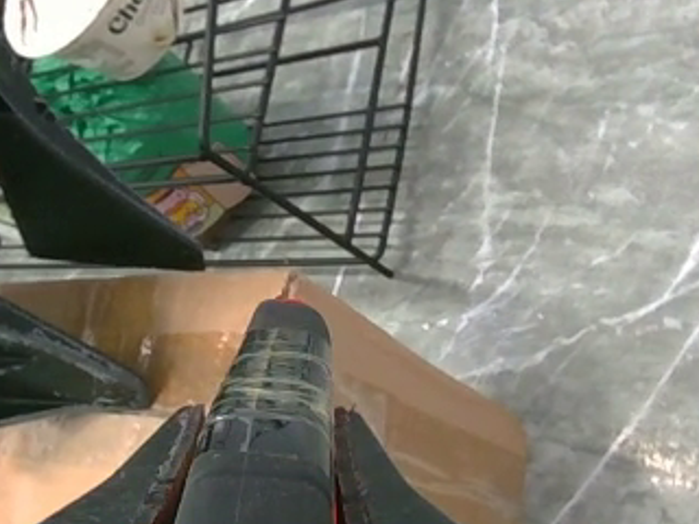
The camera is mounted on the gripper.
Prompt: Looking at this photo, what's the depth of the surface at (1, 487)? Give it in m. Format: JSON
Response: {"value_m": 0.306}

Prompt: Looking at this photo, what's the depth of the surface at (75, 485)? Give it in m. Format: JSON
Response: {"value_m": 0.288}

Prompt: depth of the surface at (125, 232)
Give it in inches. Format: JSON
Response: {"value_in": 13.0}

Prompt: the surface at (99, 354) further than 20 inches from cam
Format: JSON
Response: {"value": false}

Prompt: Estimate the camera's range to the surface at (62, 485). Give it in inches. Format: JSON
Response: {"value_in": 11.4}

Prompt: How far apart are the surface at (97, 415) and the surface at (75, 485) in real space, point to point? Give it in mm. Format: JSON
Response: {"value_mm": 25}

